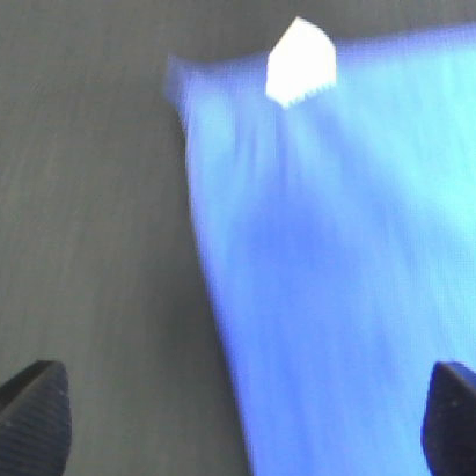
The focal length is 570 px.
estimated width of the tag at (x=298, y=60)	3.3 cm.
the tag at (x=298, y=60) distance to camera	27.5 cm.
